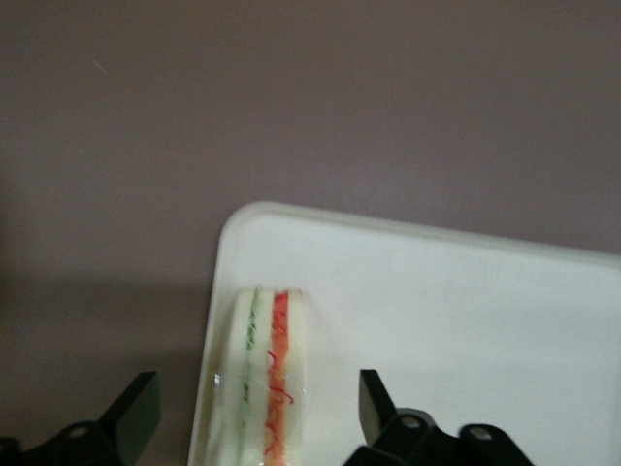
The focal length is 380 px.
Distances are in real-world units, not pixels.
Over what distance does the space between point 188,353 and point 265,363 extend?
75 mm

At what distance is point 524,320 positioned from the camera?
12.64 inches

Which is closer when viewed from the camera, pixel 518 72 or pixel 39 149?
pixel 39 149

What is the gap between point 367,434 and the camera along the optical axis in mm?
137

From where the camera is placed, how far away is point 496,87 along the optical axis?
33.0 centimetres

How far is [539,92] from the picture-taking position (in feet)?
1.103

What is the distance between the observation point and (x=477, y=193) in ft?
1.057

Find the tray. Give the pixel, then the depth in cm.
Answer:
(455,320), 31.2 cm

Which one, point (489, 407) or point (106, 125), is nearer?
point (106, 125)

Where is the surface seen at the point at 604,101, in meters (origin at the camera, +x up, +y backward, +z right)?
(0.126, -0.345, 0.269)

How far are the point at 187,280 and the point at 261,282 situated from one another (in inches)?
2.19

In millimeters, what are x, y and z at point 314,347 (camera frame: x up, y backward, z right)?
(-85, -294, 1)

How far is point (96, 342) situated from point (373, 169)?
24.9cm

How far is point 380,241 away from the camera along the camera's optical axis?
30.7 centimetres

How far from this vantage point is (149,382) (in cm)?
14.4

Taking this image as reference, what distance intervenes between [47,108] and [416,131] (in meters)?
0.288

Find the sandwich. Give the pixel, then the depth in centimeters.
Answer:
(264, 383), 23.4 centimeters

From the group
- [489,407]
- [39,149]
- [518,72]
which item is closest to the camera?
[39,149]

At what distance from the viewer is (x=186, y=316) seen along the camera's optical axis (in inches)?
11.18
